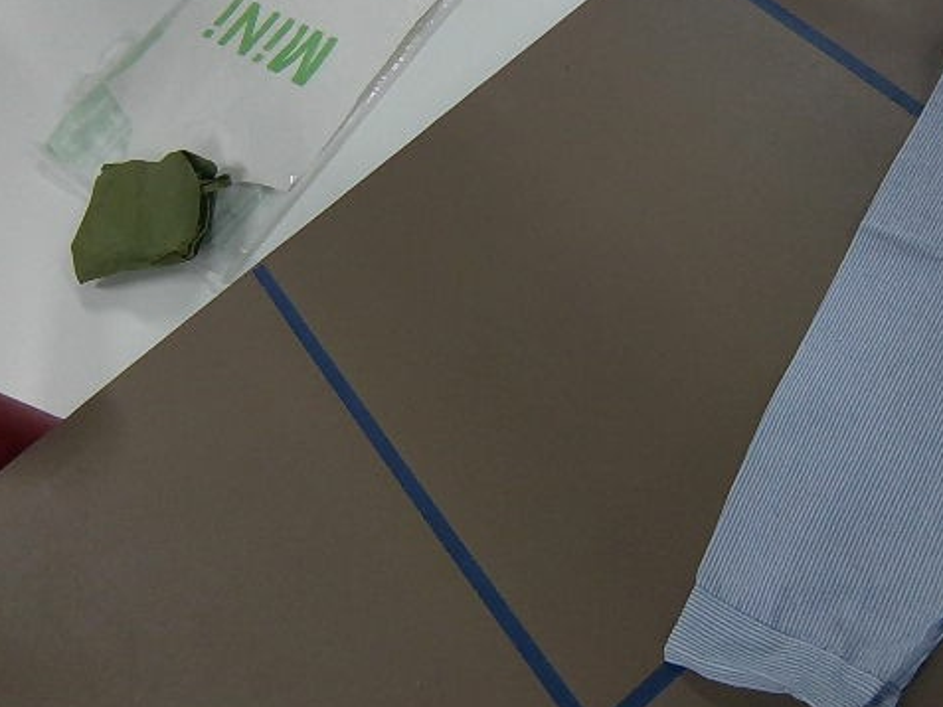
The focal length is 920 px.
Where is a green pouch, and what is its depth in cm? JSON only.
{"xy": [149, 214], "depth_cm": 79.5}
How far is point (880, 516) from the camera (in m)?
0.494
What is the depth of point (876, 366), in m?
0.530
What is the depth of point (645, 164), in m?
0.625
